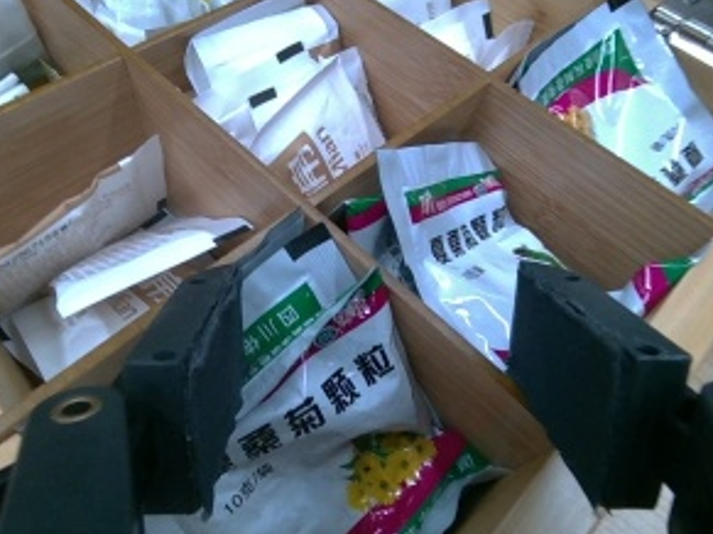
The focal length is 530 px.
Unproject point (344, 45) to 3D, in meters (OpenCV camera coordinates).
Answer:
(-0.004, -0.073, 0.175)

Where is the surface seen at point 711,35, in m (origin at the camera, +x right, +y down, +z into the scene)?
(0.113, -0.074, 0.174)

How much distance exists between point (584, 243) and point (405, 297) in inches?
2.93

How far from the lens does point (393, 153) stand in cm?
11.2

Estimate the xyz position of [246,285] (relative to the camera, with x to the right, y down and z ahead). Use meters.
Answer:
(-0.022, 0.004, 0.106)

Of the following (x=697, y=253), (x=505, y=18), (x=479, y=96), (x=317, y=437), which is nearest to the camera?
(x=317, y=437)

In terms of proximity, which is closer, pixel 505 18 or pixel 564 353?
pixel 564 353

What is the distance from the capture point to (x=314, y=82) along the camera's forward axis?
0.160 metres

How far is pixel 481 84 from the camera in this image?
145 millimetres

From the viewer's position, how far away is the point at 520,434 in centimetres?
10.1

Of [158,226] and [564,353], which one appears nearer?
[564,353]

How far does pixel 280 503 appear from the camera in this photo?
102 mm

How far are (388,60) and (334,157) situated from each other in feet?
0.124

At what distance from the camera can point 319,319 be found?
102 mm

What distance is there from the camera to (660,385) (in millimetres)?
62

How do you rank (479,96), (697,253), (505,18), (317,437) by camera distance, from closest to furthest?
1. (317,437)
2. (697,253)
3. (479,96)
4. (505,18)

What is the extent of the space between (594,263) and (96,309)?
0.454 ft

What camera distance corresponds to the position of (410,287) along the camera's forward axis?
11.7cm

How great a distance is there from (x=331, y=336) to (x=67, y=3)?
12.3 cm

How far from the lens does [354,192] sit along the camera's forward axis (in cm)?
12.0

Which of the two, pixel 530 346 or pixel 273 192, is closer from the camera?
pixel 530 346

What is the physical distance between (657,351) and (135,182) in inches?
5.32

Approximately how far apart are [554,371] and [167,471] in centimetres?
5.4
